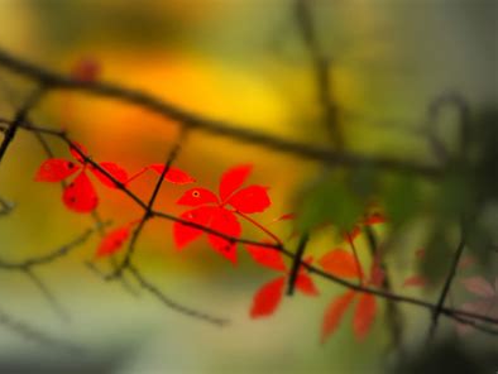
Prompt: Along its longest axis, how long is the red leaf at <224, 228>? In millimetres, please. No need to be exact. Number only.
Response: 38

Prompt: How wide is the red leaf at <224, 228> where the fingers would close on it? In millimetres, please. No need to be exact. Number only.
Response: 23

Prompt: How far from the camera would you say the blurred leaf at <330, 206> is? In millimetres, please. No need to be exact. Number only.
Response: 593

